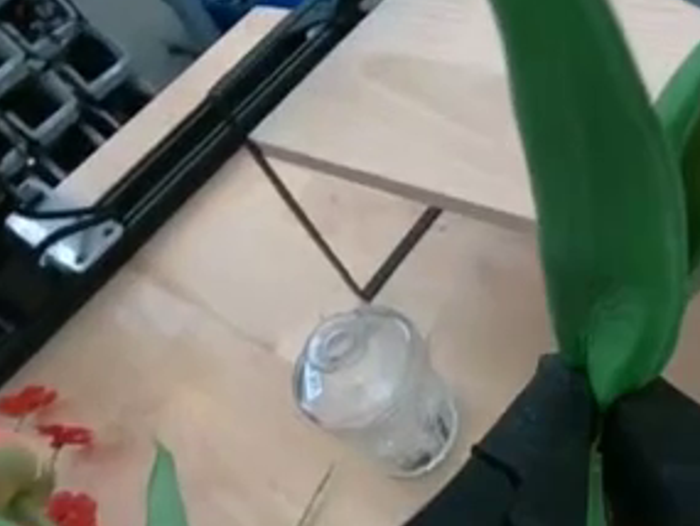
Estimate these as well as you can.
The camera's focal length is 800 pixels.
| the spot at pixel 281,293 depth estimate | 59.0 cm. |
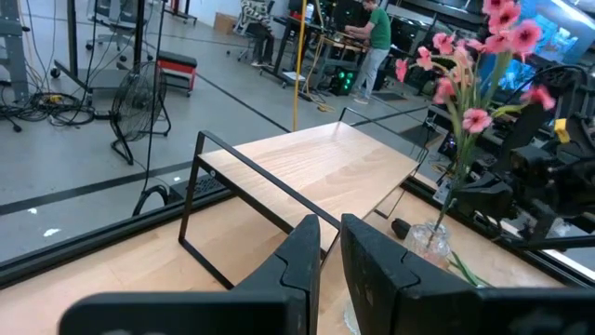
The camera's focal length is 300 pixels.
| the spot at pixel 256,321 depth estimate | 3.5 cm. |
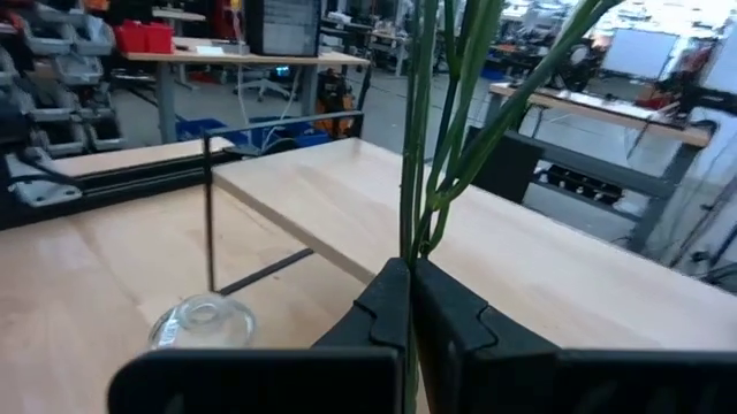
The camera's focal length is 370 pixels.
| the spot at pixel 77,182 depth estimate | 49.5 cm. |
